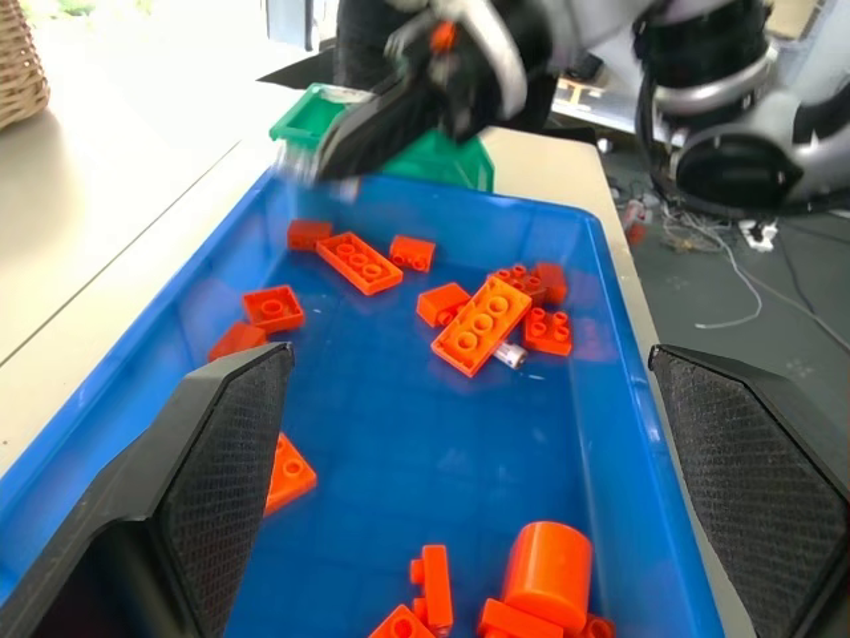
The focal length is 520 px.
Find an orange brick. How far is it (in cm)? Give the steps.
Position in the image: (485, 322)
Edges: (463, 308), (501, 341)
Size in pixels = √((501 − 463)² + (341 − 308)²) = 50 px
Physical size ≈ 3.1 cm
Depth = focal length × physical size / size in pixels = 520 × 3.1 / 50 = 32.2 cm
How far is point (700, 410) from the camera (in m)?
0.085
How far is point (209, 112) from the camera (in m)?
0.589
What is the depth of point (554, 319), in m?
0.331
